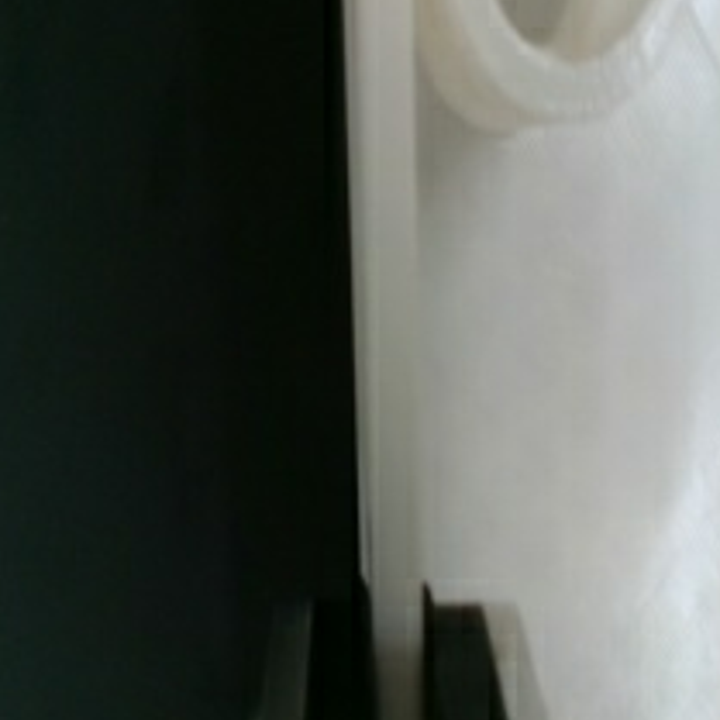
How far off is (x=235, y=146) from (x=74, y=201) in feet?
0.107

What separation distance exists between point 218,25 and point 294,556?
0.061 m

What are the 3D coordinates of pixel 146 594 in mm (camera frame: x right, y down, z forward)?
(-45, 28, 115)

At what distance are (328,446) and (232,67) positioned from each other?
0.151 feet

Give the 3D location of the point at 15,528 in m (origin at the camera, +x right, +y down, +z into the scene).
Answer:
(-0.072, 0.020, 0.113)

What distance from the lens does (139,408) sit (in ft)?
0.363

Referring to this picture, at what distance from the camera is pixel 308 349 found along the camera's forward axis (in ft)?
0.360

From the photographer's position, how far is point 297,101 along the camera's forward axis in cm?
10.5

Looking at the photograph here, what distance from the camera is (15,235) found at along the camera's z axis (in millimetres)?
108

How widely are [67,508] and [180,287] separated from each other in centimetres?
3.6

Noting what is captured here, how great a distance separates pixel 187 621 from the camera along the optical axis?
4.53 inches

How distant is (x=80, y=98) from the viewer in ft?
0.344

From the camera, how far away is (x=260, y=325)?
10.9 cm

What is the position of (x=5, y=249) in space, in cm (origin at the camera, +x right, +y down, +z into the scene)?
(-7.0, -1.2, 10.8)

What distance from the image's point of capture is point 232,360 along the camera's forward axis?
110mm

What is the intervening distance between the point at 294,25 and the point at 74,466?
0.221 ft

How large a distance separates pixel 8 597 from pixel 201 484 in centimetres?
4.4

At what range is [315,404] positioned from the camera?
11.1cm
